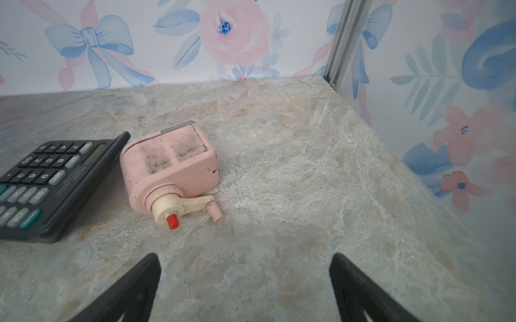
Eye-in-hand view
The gripper's remaining advance to be level with the black calculator at (53, 178) is 10 cm.
The gripper's remaining advance to be level with the scuffed pink crank sharpener at (170, 167) is 8 cm.
To line up with the scuffed pink crank sharpener at (170, 167), the gripper must shift left.
The arm's lateral step to align the jaws with the black calculator at (53, 178) is 21 cm left.
